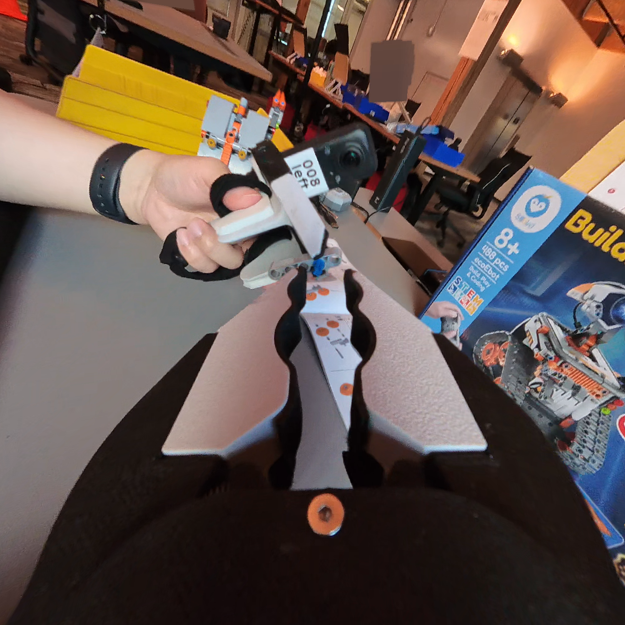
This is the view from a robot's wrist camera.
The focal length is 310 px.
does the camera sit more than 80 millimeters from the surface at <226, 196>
Yes

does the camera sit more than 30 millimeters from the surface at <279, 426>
Yes

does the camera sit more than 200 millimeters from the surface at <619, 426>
Yes

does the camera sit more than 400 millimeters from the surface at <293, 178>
No

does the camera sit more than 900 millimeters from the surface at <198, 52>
Yes

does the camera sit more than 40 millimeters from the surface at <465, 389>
Yes

